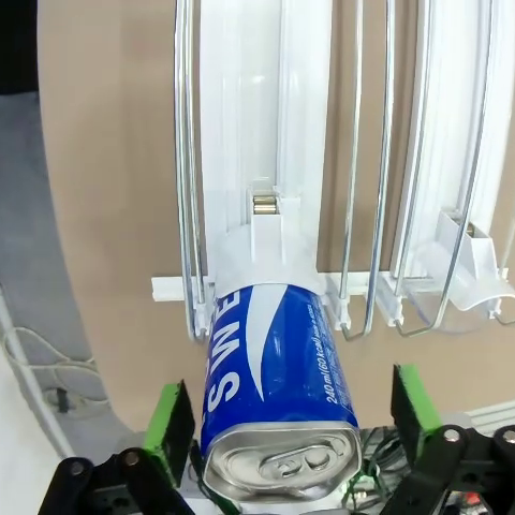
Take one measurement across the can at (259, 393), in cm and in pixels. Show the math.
Physical size ≈ 4.7 cm
Edge pixels: (205, 393), (348, 393)
Size in pixels = 348 - 205 = 143 px
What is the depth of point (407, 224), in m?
0.217
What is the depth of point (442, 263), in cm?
22.5
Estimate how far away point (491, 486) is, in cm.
8.6
